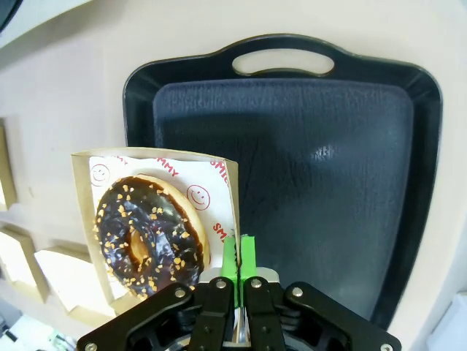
**closer one? the point at column 33, row 244 / the point at column 47, row 60**
The point at column 47, row 60.

**how far away is the point at column 408, row 307 from the camera in this shot
Report lengths in cm.**
Around 26.4 cm.

**The point at column 117, row 329 nearer to the lens than the point at column 341, row 120?**
Yes.

